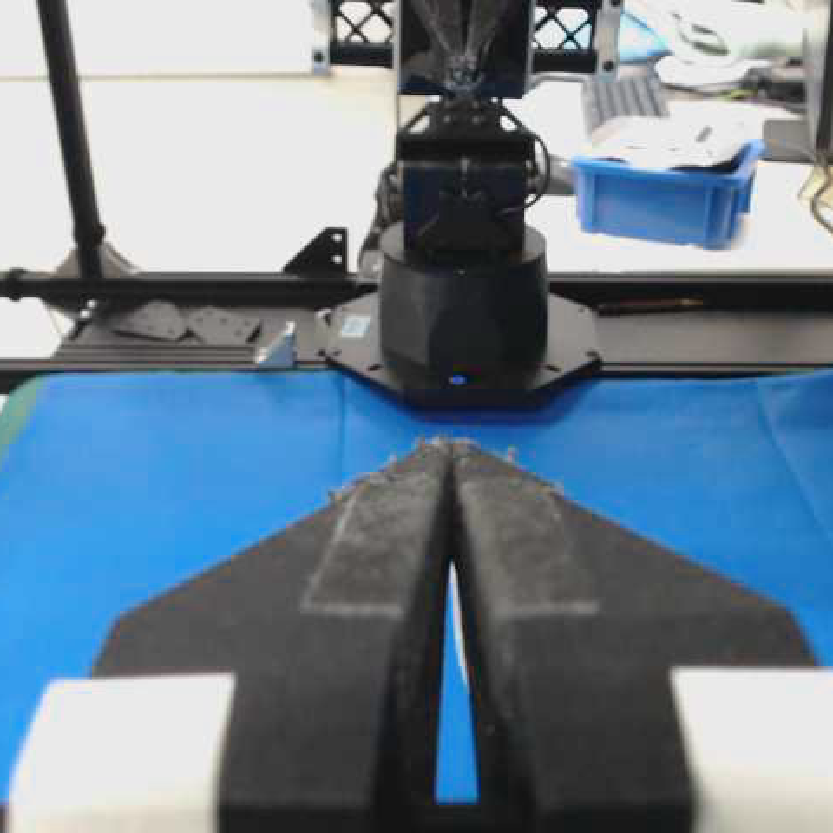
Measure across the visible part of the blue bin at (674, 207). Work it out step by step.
True size ≈ 16.8 cm
Opposite edges: (577, 210), (750, 192)
Size in pixels = √((750 − 577)² + (210 − 192)²) = 174 px
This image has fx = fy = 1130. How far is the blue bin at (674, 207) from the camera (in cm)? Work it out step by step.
Distance from the camera = focal length × true size / size in pixels = 1130 × 16.8 / 174 = 109.1 cm
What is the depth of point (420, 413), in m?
0.742
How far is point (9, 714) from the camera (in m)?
0.523
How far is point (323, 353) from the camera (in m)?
0.792
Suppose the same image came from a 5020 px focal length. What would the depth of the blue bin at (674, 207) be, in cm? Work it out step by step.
Distance from the camera = focal length × true size / size in pixels = 5020 × 16.8 / 174 = 484.7 cm
